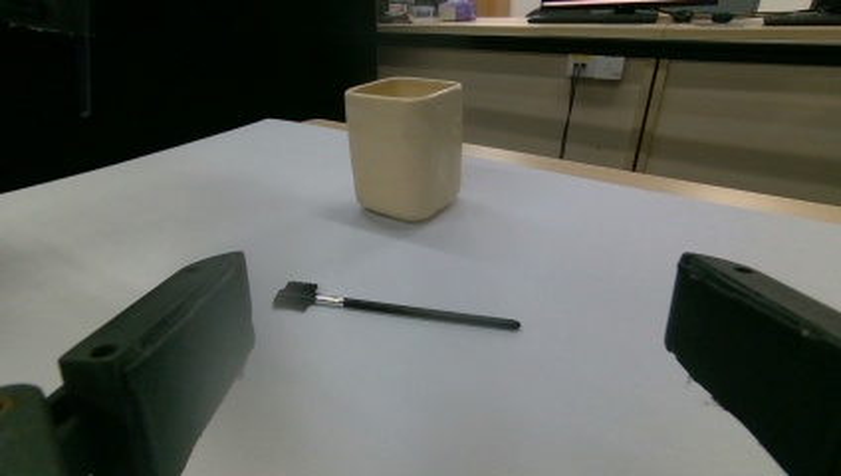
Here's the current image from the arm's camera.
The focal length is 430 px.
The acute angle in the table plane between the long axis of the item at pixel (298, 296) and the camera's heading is 87 degrees.
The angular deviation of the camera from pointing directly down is 61 degrees.
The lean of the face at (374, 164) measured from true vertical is 2 degrees.
